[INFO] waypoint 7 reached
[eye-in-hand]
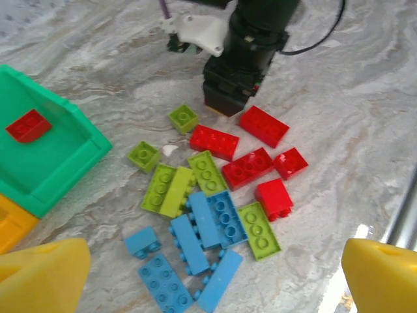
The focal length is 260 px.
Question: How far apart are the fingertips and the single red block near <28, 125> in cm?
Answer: I'd put it at 38.4cm.

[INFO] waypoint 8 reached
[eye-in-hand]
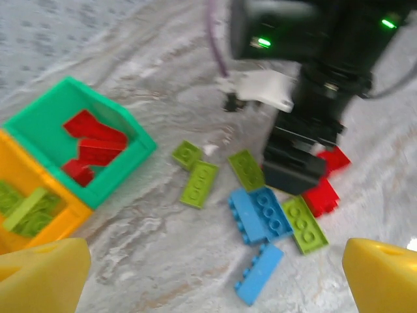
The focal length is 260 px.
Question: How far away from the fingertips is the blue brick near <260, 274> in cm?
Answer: Something like 19.7cm.

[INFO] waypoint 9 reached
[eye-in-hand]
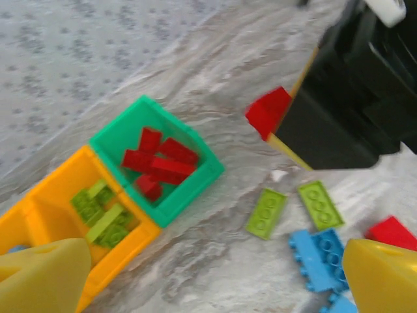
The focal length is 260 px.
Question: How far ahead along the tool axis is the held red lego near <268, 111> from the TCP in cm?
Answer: 11.0cm or so.

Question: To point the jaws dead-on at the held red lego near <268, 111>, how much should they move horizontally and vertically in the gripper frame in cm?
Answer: The offset is 3.8cm right and 2.3cm up.

